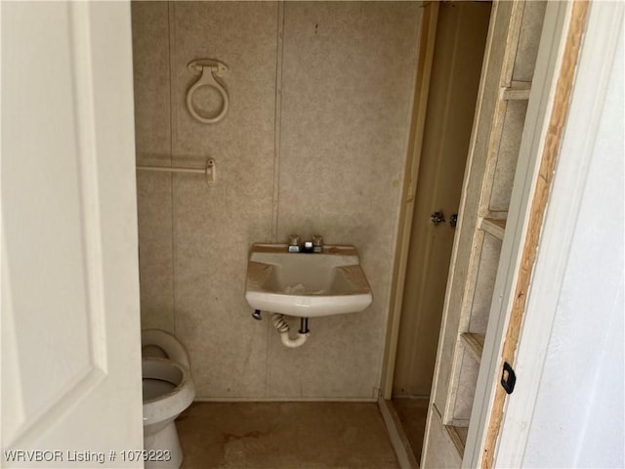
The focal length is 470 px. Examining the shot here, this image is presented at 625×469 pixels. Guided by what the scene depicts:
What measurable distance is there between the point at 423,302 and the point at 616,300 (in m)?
1.38

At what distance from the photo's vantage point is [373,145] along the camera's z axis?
2.17m

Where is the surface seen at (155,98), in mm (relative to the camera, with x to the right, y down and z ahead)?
(-675, -587, 2031)

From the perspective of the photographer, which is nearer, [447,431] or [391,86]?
[447,431]

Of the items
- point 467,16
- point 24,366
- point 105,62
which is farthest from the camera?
point 467,16

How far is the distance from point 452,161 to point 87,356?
1.64 meters

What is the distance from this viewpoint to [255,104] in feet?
6.81

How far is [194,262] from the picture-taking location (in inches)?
88.4

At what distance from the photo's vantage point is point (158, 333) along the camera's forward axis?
7.56 ft

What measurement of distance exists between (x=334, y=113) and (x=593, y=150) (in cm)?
146

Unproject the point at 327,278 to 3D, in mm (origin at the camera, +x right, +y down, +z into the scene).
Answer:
(69, 203, 2154)

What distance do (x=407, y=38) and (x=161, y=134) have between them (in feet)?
3.80

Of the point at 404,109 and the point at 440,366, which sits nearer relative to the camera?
the point at 440,366

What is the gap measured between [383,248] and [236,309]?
78cm

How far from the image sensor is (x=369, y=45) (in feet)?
6.75

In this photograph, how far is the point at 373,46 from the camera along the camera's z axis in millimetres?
2061

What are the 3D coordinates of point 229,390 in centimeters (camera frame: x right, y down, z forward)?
(-43, 82, 247)

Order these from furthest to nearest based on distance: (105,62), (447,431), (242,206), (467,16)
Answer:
(242,206), (467,16), (447,431), (105,62)

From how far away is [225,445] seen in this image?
2199 mm

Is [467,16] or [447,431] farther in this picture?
[467,16]

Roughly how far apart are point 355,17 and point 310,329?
1.48m

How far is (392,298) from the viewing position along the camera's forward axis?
2373 mm

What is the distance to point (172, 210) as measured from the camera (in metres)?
2.17
